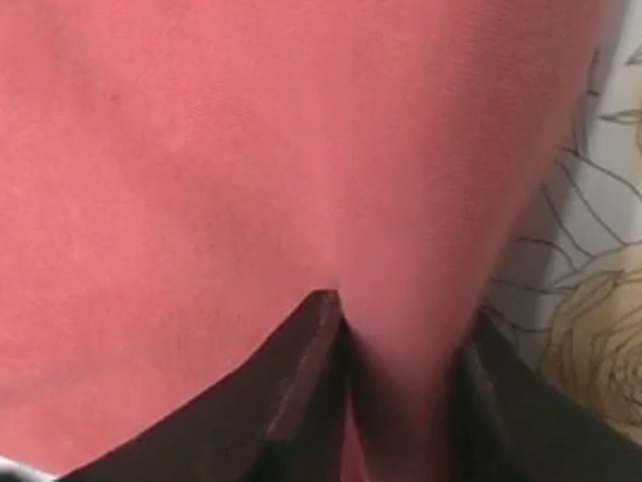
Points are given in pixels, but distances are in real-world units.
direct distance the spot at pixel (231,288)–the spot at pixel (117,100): 1.5 in
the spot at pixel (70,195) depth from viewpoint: 6.7 in
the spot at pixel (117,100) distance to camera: 6.5 in
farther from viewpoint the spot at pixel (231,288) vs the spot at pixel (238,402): the spot at pixel (231,288)
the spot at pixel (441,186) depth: 5.4 in
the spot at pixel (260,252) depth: 6.3 in
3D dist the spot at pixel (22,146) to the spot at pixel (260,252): 1.9 in
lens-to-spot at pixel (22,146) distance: 6.8 in
